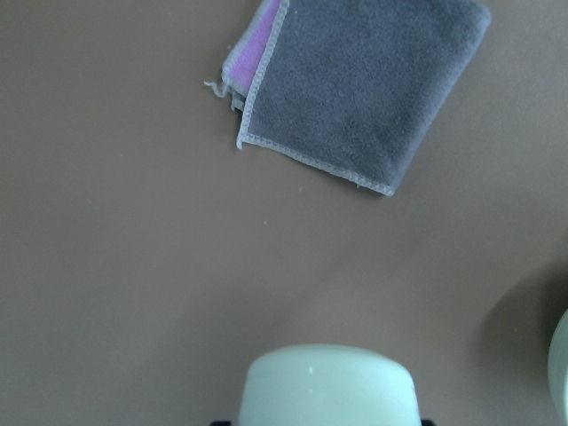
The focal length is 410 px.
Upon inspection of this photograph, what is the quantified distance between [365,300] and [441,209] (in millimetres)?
77

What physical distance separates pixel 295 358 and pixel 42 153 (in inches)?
9.77

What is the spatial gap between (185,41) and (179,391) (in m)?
0.240

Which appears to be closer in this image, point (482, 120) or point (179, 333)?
point (482, 120)

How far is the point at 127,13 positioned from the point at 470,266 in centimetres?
27.7

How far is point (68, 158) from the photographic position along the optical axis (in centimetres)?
28.1

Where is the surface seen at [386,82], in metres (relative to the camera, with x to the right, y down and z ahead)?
(0.061, -0.078, 0.248)

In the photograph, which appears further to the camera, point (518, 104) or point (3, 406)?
point (3, 406)

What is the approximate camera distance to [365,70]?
0.816 feet

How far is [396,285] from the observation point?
0.271 meters

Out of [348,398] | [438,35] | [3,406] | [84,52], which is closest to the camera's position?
[348,398]

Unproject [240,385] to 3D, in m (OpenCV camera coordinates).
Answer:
(-0.032, 0.122, 0.287)

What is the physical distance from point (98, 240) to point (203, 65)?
5.49 inches

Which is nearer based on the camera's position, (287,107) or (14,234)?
(287,107)

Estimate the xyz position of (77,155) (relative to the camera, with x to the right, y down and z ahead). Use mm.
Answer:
(-142, -38, 281)

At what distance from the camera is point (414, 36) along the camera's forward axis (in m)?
0.243

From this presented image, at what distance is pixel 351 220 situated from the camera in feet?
0.883

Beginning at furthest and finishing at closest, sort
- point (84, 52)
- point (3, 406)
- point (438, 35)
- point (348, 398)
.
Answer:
point (3, 406) > point (84, 52) > point (438, 35) > point (348, 398)

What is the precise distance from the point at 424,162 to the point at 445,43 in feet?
0.232

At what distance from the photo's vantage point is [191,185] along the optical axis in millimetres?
276

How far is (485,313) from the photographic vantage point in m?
0.268

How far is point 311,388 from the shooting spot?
0.114 meters

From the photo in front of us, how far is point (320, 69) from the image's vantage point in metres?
0.252
